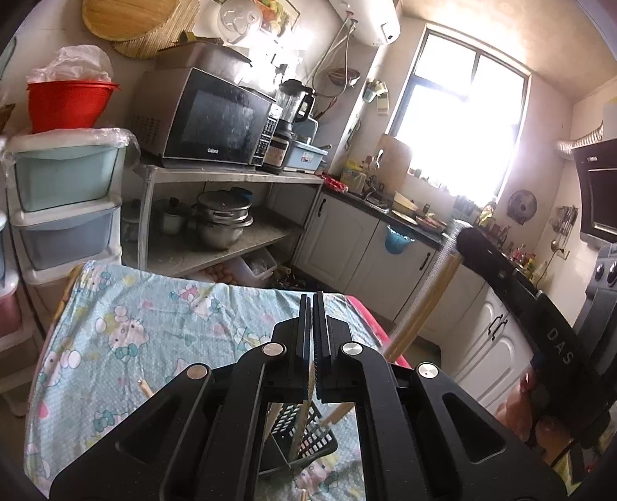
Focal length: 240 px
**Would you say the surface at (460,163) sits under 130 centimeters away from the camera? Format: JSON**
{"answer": false}

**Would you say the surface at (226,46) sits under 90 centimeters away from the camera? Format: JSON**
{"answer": true}

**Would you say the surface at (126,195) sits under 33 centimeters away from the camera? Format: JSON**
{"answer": false}

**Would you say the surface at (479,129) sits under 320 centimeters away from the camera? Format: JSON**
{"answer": true}

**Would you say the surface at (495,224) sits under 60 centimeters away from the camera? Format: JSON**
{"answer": false}

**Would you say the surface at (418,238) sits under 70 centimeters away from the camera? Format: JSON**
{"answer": false}

